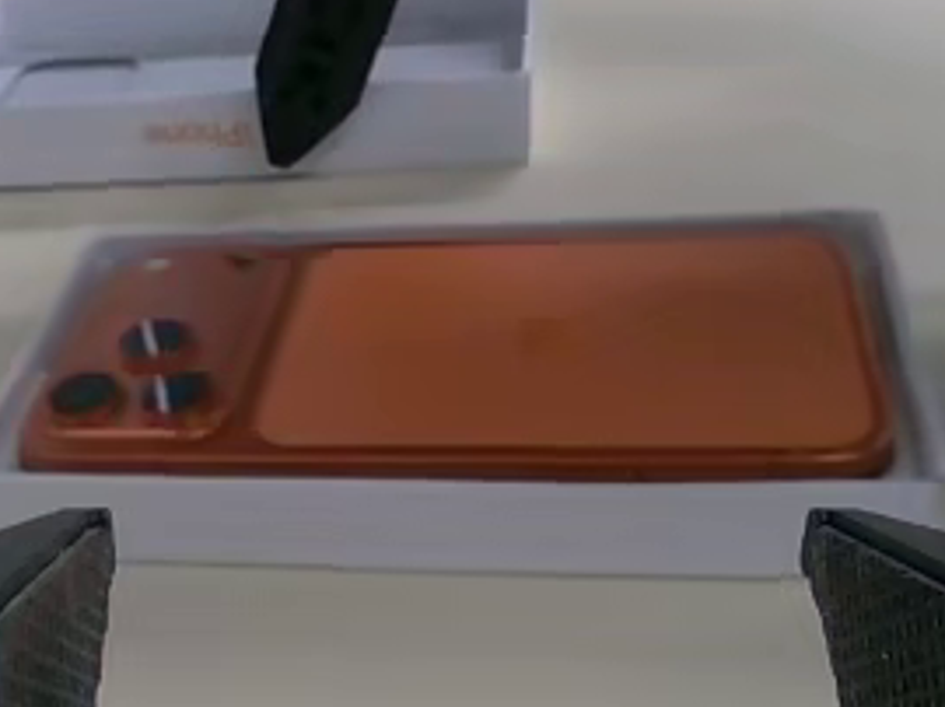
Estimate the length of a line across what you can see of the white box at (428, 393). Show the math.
Real size ~ 17.5 cm
Edge pixels: (1, 393), (925, 393)
Size in pixels = 925 - 1 = 924 px
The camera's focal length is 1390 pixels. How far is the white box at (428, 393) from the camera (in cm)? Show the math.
Depth = focal length * real size / size in pixels = 1390 * 17.5 / 924 = 26.3 cm
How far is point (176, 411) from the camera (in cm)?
25.8
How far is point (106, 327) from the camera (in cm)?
28.2
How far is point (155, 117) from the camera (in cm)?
38.2
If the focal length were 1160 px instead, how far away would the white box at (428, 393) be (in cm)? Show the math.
Depth = focal length * real size / size in pixels = 1160 * 17.5 / 924 = 22.0 cm
